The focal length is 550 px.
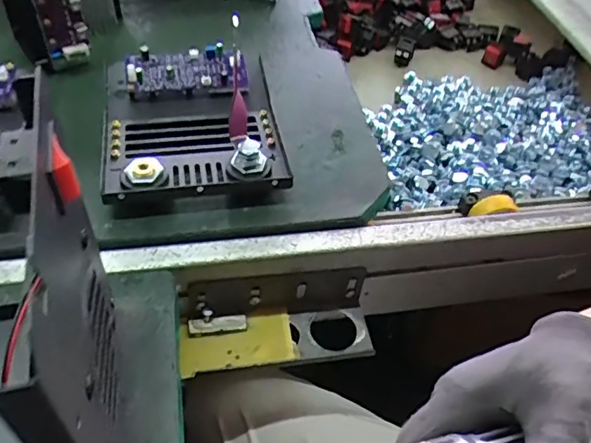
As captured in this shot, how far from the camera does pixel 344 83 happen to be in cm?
60.1

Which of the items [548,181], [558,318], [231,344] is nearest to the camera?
[558,318]

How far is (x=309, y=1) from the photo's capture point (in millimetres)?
721

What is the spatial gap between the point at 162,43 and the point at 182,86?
148mm

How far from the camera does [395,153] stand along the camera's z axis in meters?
0.62

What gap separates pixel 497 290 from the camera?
536 millimetres

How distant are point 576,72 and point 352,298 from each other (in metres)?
0.54

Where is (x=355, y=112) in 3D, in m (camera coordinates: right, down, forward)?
(0.063, -0.114, 0.573)

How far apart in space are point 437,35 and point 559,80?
189 mm

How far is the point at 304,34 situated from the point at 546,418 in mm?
537

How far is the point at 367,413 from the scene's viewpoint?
53.1cm

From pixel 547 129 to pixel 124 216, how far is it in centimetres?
50.4

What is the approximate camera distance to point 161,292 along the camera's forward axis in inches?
15.70

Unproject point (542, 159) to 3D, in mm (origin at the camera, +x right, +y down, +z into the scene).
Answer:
(276, -69, 610)

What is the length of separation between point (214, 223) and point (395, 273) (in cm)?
16.5

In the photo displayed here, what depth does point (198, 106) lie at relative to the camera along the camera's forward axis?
1.752ft

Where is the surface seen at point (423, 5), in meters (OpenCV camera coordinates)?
(0.206, -0.348, 0.879)

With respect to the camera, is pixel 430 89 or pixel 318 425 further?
pixel 430 89

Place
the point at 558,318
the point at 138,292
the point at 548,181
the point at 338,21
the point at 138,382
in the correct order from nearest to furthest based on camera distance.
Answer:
the point at 558,318 < the point at 138,382 < the point at 138,292 < the point at 548,181 < the point at 338,21

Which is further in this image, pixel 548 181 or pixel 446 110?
pixel 446 110

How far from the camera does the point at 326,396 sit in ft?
1.74

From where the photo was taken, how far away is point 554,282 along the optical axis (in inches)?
21.32

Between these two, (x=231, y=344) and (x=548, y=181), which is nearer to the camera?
(x=231, y=344)
